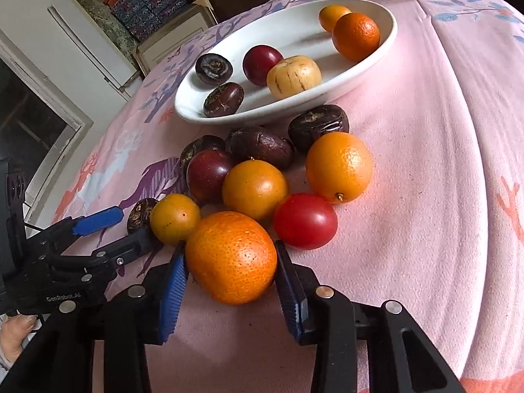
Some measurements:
Operator: need width of the orange at pixel x=231, y=255
Robot: 4.3 cm
Operator: Work out how far the yellow fruit at pixel x=175, y=216 is from the orange at pixel x=231, y=255.
Robot: 6.6 cm
Operator: Given the orange at pixel x=231, y=255 and the yellow fruit at pixel x=175, y=216, return the one farther from the camera.
Robot: The yellow fruit
